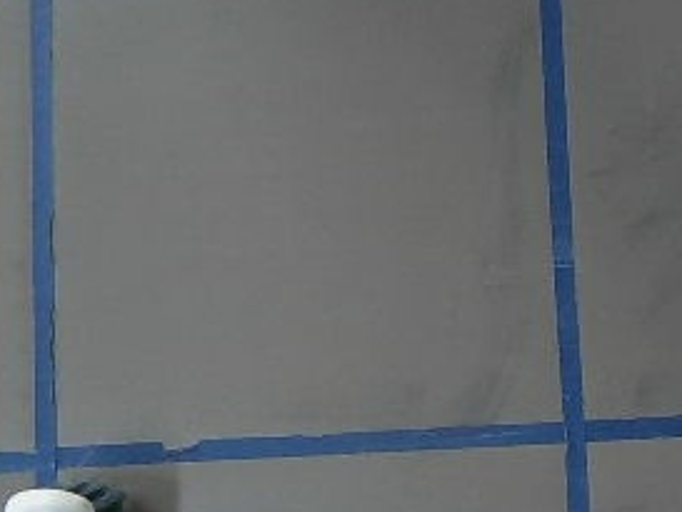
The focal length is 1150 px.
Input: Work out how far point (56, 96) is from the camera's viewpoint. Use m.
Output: Approximately 0.576 metres.
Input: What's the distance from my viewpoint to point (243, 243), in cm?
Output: Approximately 55.1 centimetres.
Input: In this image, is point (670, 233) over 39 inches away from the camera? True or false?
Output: False.
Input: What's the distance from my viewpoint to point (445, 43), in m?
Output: Approximately 0.552 metres.
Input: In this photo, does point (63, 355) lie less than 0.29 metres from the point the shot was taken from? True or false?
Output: False.
